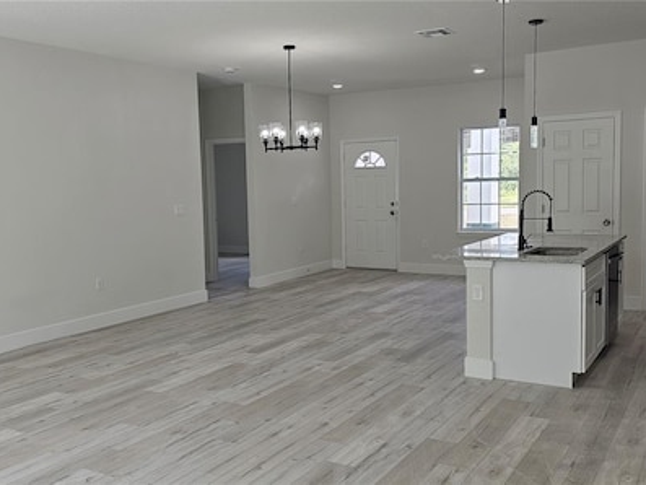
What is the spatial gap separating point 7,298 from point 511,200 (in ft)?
20.5

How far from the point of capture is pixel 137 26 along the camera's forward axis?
17.4ft

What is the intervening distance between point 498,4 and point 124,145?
12.0ft

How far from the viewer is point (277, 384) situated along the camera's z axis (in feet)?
14.9

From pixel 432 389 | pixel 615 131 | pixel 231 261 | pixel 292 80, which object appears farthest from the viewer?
pixel 231 261

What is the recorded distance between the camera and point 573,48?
6.85 metres

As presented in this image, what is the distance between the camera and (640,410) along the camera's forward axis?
393 centimetres

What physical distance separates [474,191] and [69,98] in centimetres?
542

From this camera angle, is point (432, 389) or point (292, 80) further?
point (292, 80)

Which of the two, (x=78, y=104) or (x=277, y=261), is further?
(x=277, y=261)

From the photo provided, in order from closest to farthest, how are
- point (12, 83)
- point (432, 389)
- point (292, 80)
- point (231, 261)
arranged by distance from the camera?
1. point (432, 389)
2. point (12, 83)
3. point (292, 80)
4. point (231, 261)

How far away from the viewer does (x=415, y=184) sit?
971 cm

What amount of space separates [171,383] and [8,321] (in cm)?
192

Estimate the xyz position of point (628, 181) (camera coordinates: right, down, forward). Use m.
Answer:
(2.92, -0.58, 6.81)

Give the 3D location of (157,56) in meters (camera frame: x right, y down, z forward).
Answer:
(-1.56, -1.75, 6.52)

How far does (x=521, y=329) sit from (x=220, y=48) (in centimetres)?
364

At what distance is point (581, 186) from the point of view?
276 inches

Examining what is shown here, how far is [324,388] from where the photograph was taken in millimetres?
4453

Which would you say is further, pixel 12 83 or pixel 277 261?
pixel 277 261

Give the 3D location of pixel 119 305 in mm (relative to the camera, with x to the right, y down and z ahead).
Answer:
(-1970, 607, 6698)

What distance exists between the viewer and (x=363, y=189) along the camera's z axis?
10.2 metres

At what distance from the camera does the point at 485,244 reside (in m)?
5.10

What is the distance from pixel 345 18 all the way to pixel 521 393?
298 centimetres
